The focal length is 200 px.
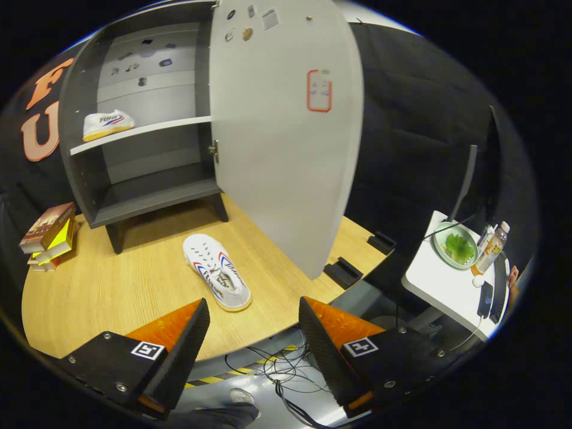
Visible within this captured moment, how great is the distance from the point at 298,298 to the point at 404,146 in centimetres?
85.7

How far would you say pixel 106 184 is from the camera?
40.7 cm

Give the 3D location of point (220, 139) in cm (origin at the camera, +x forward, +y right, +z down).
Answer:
(35.5, -12.8, -17.9)

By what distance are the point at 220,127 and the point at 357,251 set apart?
17.46 inches

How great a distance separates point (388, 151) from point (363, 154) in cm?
14.6

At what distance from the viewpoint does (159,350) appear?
0.172 feet

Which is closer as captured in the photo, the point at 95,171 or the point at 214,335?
the point at 214,335

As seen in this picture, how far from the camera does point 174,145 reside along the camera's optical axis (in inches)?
21.94

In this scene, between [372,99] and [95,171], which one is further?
[372,99]

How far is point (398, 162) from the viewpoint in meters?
0.790

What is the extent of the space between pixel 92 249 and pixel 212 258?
0.423 m

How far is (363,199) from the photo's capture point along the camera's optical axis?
1020mm

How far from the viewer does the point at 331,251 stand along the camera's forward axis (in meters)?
0.454

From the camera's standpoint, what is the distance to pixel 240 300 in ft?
0.935

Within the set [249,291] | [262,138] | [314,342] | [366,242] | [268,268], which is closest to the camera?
[314,342]

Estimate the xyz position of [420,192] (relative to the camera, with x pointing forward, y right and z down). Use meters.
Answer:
(0.747, 0.632, -0.124)

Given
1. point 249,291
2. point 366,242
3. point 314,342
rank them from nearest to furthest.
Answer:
point 314,342 → point 249,291 → point 366,242

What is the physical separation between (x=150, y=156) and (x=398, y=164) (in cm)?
103.3

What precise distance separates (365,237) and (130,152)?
796mm

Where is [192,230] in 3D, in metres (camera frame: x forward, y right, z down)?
(0.487, -0.252, 0.050)

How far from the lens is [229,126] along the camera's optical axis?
0.980 feet

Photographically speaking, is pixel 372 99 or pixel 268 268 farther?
pixel 372 99

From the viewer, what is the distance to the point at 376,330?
8.5 cm
